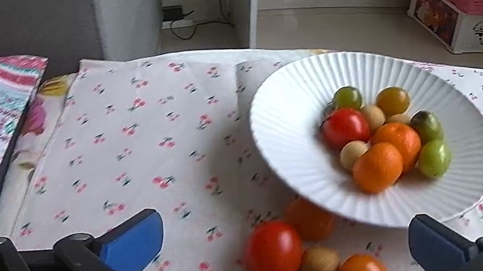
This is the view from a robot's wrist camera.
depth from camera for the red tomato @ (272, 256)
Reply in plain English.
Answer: The estimated depth of the red tomato @ (272, 256) from the camera is 22.8 centimetres.
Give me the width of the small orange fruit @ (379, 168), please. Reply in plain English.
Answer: The physical width of the small orange fruit @ (379, 168) comes out to 3.9 centimetres.
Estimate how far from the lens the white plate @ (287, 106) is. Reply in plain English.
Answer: The camera is separated from the white plate @ (287, 106) by 33.8 centimetres.
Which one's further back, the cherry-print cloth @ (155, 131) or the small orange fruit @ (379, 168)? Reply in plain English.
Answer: Between the cherry-print cloth @ (155, 131) and the small orange fruit @ (379, 168), the object deeper in the scene is the cherry-print cloth.
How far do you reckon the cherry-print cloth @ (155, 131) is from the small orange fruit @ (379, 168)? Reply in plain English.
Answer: A straight line from the cherry-print cloth @ (155, 131) to the small orange fruit @ (379, 168) would be 20.5 centimetres long.
